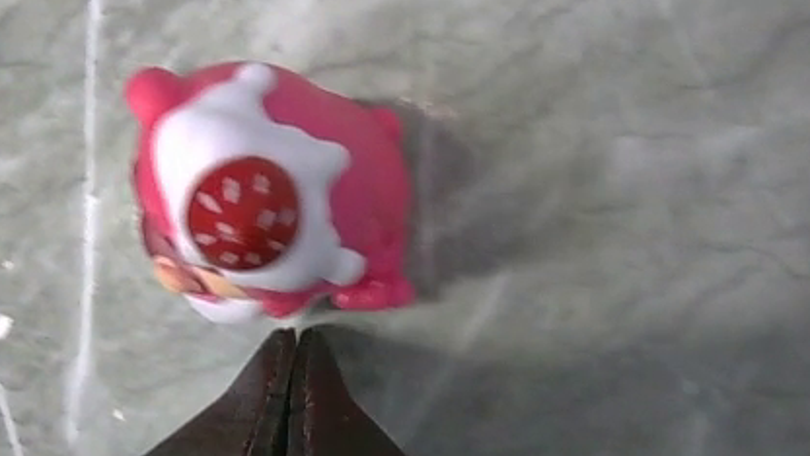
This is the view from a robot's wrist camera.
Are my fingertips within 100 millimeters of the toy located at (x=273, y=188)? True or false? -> true
